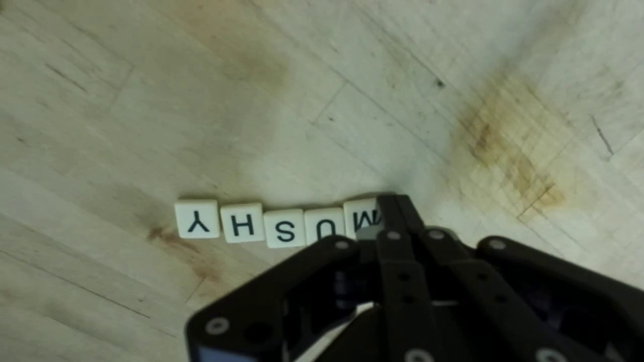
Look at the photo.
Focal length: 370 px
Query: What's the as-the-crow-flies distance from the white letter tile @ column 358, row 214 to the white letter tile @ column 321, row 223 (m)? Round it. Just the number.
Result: 0.02
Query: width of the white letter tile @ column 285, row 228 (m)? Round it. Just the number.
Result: 0.02
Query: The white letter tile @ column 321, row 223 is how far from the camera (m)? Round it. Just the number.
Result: 0.17
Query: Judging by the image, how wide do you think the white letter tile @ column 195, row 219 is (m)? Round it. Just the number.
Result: 0.02
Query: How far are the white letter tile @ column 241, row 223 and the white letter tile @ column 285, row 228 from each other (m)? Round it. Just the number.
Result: 0.02
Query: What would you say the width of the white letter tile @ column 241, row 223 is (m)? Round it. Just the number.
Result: 0.02
